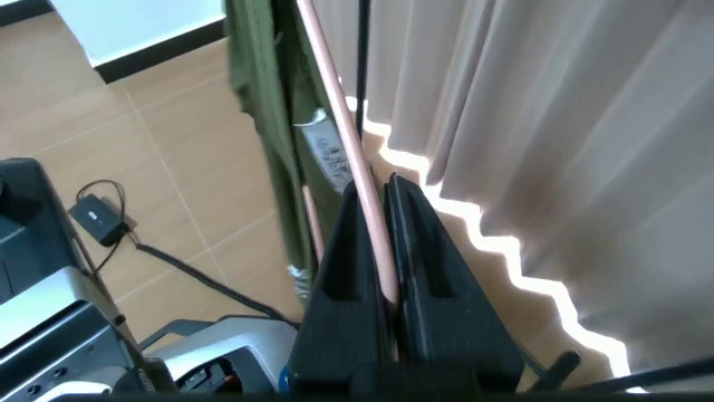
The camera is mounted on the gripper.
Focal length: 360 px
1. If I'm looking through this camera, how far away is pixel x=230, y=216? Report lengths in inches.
47.3
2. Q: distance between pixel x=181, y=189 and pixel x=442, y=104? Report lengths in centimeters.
92.3
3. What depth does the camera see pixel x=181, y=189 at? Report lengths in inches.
49.8
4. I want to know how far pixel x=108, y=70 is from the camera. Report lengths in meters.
1.538
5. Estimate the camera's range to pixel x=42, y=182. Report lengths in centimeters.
46.4
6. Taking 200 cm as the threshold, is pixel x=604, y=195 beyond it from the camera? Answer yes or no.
No.
